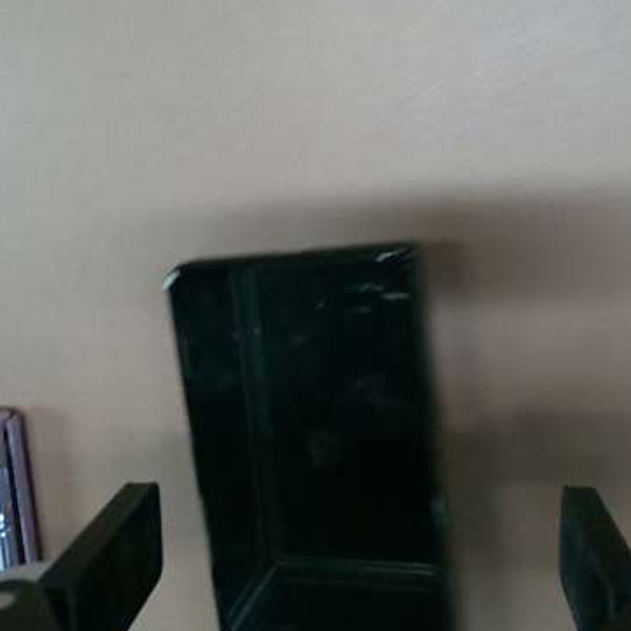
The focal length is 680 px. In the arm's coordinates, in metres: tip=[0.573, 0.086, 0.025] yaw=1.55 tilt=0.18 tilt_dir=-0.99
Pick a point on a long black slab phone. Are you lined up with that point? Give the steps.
Long black slab phone: at (314, 439)
Where the gripper would land: (376, 463)
Gap right in the picture ≈ -0.016 m
Gap up in the picture ≈ 0.007 m
Picture right, in the arm's axes = (cos(yaw), sin(yaw)) = (cos(1.55), sin(1.55)) = (0.021, 1.000)
Picture up, in the arm's axes = (-sin(yaw), cos(yaw)) = (-1.000, 0.021)
Move = gap right × picture right + gap up × picture up = -0.016 × (0.021, 1.000) + 0.007 × (-1.000, 0.021) = (-0.007, -0.016) m
Goal = tip + move = (0.573, 0.086) + (-0.007, -0.016) = (0.566, 0.070) m
Distance to move = √((-0.007)² + (-0.016)²) = 0.017 m
Lined up (within 0.02 m)? 0.017 < 0.02, so yes
